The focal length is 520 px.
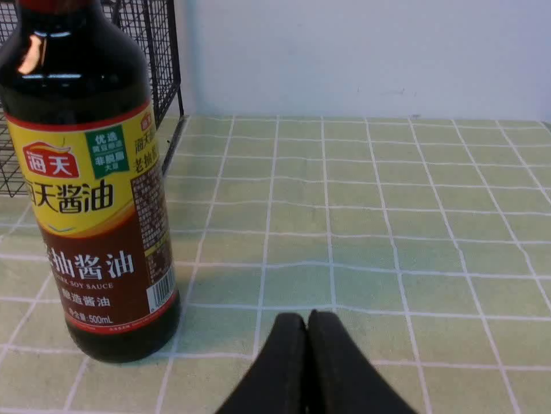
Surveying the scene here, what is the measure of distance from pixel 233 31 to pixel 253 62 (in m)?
0.038

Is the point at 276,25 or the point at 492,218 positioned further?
the point at 276,25

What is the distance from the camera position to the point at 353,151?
52.3 centimetres

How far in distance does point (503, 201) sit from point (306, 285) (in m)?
0.208

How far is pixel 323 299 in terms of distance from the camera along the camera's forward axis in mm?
349

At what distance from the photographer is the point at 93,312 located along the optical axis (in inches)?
10.74

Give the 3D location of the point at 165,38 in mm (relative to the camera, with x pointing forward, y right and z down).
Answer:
(516, -107, -164)

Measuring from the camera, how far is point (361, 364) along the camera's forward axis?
8.9 cm

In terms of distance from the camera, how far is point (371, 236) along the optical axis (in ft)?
1.337

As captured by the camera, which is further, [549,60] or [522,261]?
[549,60]

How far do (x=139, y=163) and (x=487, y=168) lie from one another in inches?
14.62

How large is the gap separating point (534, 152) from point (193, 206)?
34.8 centimetres

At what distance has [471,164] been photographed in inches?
19.83

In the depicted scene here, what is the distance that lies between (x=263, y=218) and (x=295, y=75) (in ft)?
0.683

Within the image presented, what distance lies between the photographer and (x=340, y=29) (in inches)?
21.07

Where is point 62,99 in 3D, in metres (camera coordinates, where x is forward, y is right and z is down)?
(0.203, -0.081, -0.041)

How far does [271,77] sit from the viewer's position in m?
0.568

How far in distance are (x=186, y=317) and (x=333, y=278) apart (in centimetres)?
10.5

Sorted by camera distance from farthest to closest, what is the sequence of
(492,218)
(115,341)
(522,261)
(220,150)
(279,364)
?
1. (220,150)
2. (492,218)
3. (522,261)
4. (115,341)
5. (279,364)

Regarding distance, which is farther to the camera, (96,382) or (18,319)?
(18,319)

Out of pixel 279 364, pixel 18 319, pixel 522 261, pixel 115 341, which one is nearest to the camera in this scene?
pixel 279 364

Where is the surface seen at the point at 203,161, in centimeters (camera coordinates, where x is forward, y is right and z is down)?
(50.2, -6.9, -4.4)

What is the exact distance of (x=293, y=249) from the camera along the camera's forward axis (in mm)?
393
